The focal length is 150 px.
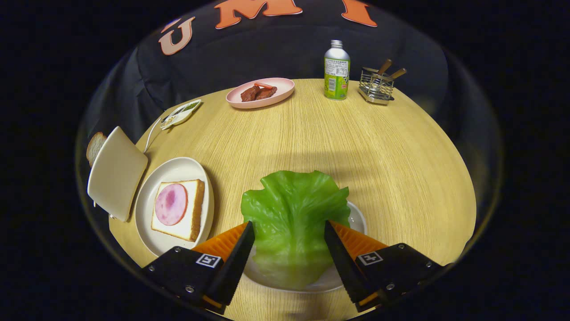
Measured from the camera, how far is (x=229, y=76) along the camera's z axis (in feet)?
1.72

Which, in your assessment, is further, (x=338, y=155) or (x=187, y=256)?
(x=338, y=155)

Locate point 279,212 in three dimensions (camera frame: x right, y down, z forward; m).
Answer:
(-0.010, 0.052, 0.136)

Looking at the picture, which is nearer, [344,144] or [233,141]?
[344,144]

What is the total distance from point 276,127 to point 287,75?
0.42 meters

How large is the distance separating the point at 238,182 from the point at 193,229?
11.0 cm

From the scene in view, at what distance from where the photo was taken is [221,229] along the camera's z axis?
6.82 inches

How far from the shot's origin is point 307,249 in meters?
0.12

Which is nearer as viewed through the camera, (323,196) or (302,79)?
(323,196)

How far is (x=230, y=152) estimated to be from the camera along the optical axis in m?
0.26

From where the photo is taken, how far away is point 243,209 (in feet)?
0.49

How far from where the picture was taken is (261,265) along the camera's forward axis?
0.11 m

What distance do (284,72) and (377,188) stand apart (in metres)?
0.60

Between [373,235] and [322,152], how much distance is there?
0.16m

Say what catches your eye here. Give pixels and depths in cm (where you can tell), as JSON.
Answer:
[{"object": "small white dish", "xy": [180, 114], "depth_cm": 39.6}, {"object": "pink plate", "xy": [280, 89], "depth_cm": 39.5}, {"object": "small white tray", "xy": [359, 219], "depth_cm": 13.7}, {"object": "cream toaster", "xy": [116, 172]}, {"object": "wire holder", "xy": [376, 85]}, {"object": "large green lettuce leaf", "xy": [294, 214], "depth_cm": 13.5}]

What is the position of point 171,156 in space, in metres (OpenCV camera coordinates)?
(-0.301, -0.028, 0.285)

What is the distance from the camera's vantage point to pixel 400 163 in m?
0.19

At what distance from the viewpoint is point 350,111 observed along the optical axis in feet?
0.95
